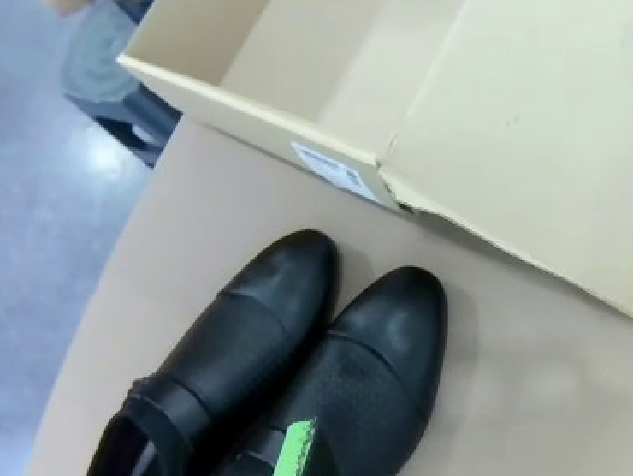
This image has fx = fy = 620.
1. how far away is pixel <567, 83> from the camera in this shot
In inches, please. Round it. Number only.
14
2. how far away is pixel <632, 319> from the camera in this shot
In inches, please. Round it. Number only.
15
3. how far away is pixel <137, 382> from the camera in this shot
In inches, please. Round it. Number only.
16
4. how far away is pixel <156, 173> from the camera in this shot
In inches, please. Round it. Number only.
21
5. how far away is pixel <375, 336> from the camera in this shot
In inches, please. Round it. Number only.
16
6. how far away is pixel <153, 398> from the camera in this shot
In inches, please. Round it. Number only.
15
